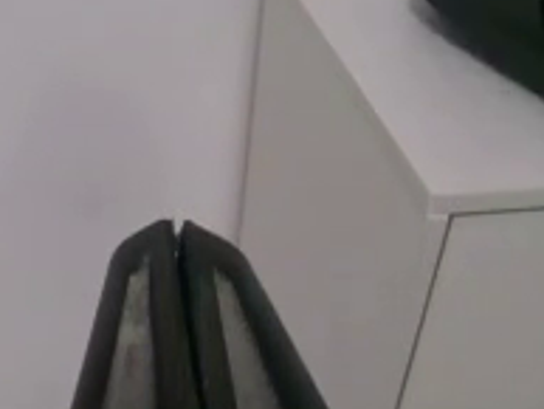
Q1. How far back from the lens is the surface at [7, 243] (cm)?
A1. 67 centimetres

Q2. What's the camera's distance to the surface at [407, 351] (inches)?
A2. 16 inches

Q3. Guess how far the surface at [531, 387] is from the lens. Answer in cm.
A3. 45 centimetres

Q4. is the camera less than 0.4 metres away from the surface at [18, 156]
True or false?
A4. false

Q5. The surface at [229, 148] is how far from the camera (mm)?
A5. 670 millimetres

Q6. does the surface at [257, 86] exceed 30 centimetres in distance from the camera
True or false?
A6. true

